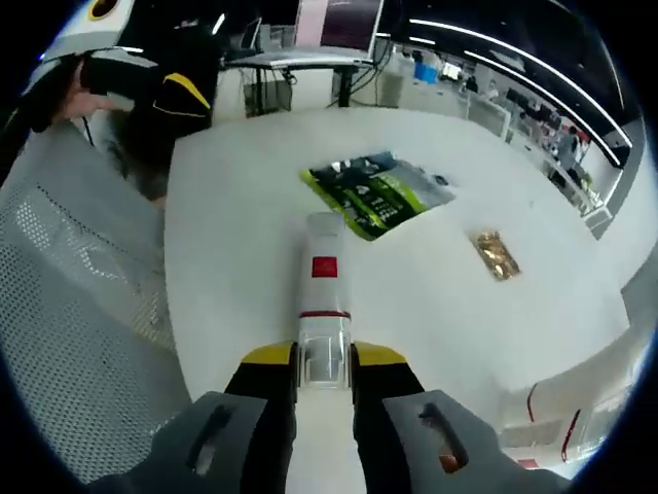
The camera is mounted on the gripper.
Of the spot at pixel (249, 351) and the spot at pixel (427, 201), the more distant from the viewpoint is the spot at pixel (427, 201).
The camera is separated from the spot at pixel (325, 320) by 11cm.
The spot at pixel (232, 226) lies at roughly 18cm from the camera.
The camera is separated from the spot at pixel (501, 331) by 14cm.
Seen from the camera, the spot at pixel (196, 137) lies further off than the spot at pixel (228, 321) by about 18cm.
